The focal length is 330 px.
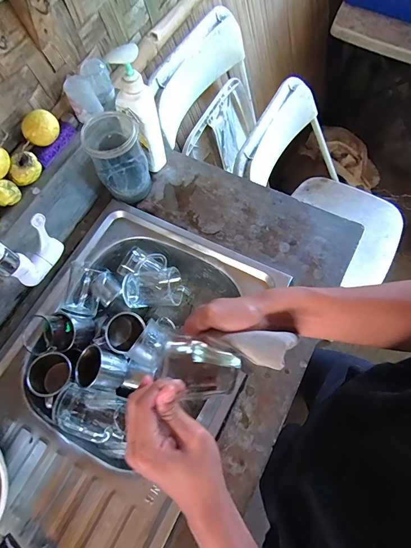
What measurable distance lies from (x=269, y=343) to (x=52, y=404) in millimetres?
404

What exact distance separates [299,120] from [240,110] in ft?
0.639

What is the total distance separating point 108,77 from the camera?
63.8 cm

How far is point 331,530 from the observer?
287mm

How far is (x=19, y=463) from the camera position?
1.760 feet

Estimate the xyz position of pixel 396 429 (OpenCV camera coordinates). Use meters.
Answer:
(0.181, 0.148, 0.317)

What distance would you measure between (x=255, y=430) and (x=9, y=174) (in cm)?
58.1

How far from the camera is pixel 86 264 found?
2.137 feet

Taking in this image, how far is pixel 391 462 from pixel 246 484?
25.6 centimetres

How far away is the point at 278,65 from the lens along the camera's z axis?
1.345 meters

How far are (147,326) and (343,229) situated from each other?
41.2cm

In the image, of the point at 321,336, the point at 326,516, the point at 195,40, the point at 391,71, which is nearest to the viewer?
the point at 326,516

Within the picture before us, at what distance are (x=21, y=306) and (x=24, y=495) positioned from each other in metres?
0.313

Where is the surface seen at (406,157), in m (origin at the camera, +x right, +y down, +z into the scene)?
(1.006, -0.582, 1.671)

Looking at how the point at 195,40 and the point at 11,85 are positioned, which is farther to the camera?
the point at 195,40

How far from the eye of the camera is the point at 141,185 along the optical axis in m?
0.672

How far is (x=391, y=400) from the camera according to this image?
1.097 feet

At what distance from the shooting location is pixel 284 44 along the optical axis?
4.361 ft

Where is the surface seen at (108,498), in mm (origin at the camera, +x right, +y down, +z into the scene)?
(-144, 332, 495)

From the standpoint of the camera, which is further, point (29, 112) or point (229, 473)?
point (29, 112)

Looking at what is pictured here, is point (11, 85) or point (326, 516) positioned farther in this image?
point (11, 85)

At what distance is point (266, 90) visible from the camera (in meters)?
1.315

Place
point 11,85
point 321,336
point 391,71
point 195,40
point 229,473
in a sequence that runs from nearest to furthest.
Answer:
1. point 321,336
2. point 229,473
3. point 11,85
4. point 195,40
5. point 391,71
